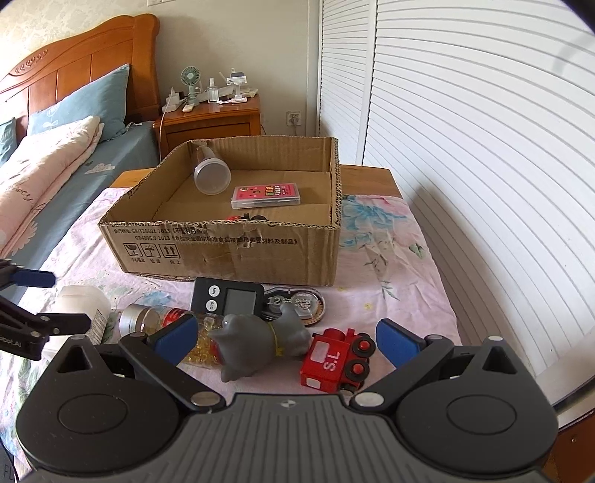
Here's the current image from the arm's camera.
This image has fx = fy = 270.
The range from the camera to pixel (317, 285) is twenty-eight centimetres.
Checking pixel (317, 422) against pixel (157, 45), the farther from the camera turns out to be pixel (157, 45).
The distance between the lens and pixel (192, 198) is thirty-eight centimetres.
